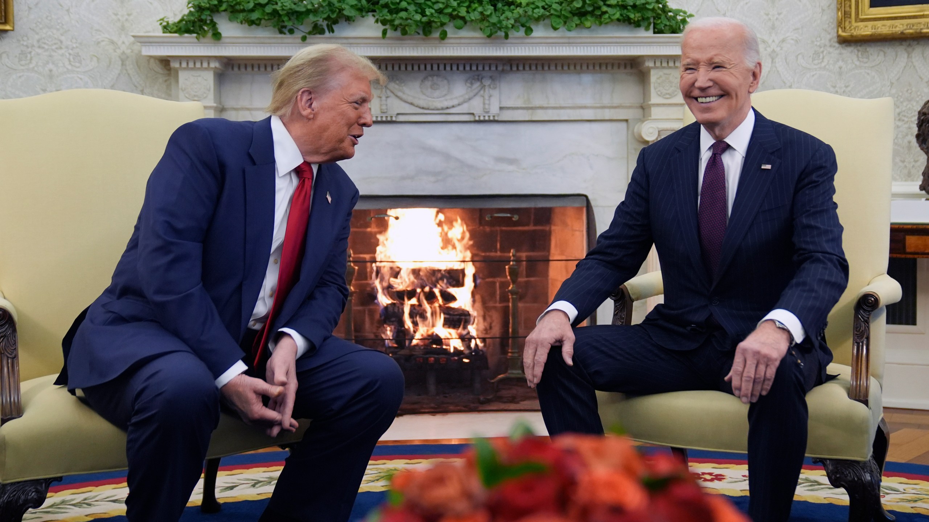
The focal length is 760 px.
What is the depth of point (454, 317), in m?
3.50
